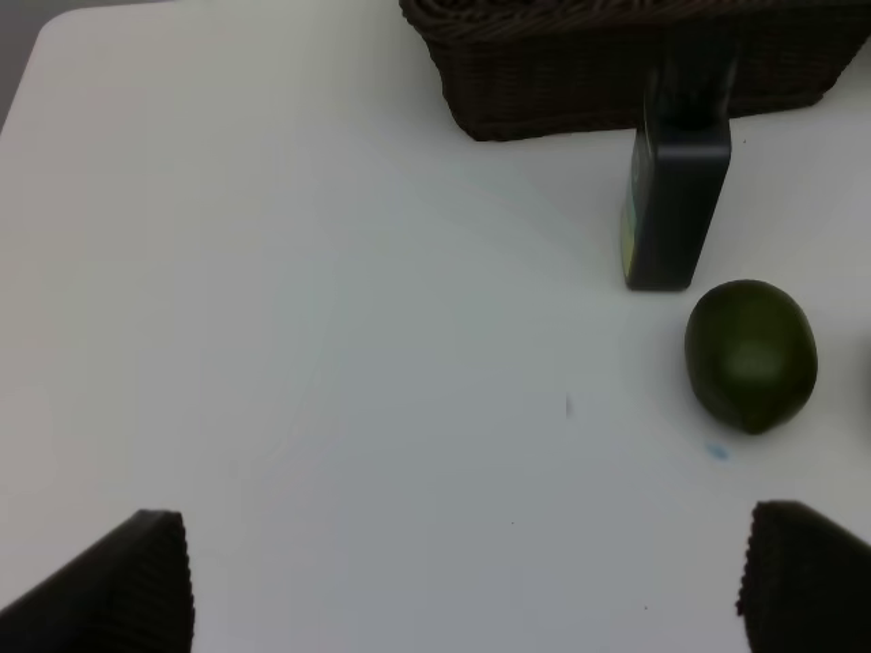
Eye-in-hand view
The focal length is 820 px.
Prompt: you're the gripper. is the green fruit less than 25 inches from your fingertips?
Response: Yes.

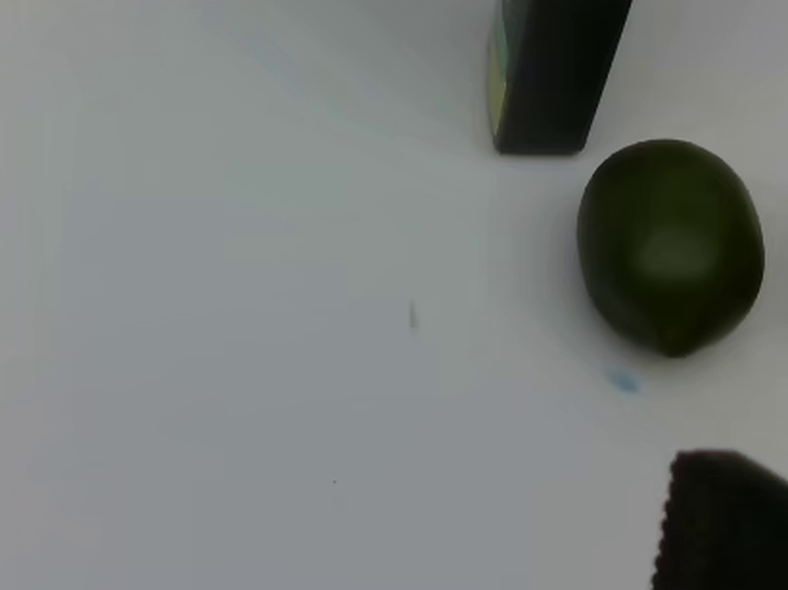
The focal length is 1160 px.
Prompt: you're the gripper. is the green fruit less than 4 inches from your fingertips?
Response: No.

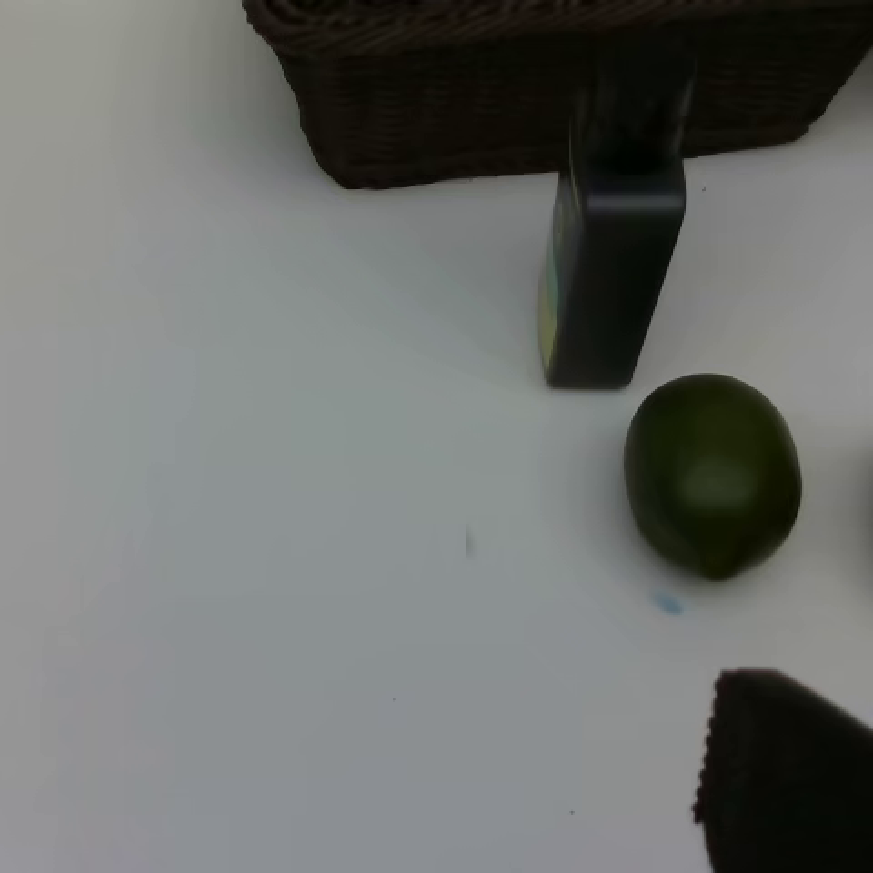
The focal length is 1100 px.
Prompt: you're the gripper. is the green fruit less than 15 inches from your fingertips?
Response: Yes.

